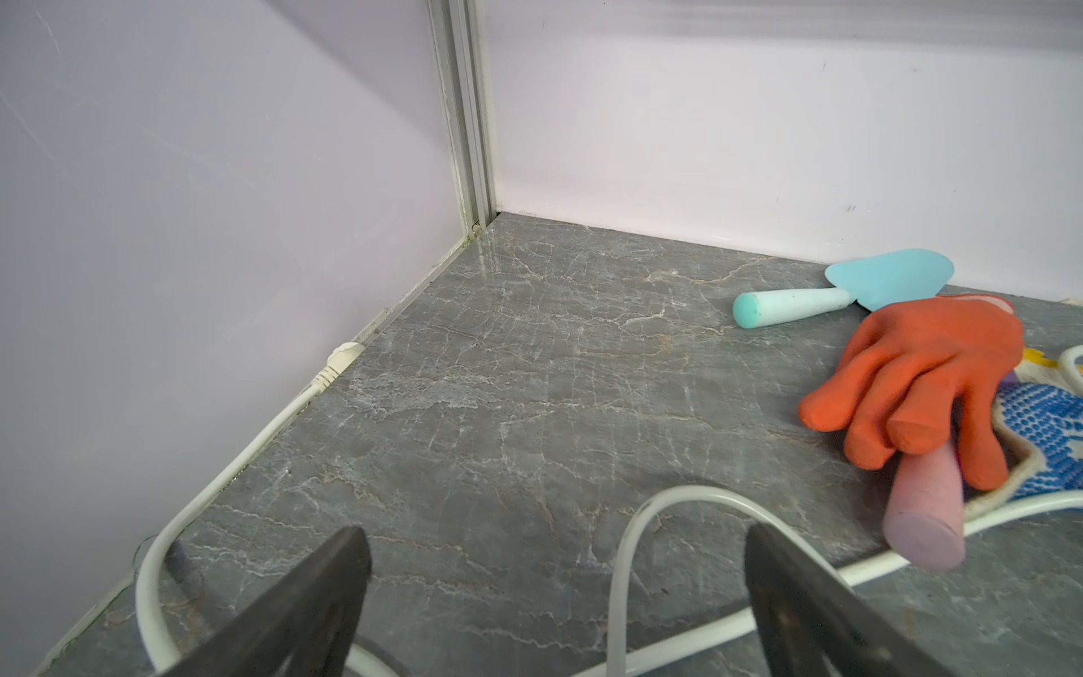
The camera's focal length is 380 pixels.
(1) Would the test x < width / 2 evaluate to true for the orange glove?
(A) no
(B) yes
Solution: (A)
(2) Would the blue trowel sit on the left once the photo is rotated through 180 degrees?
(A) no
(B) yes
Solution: (B)
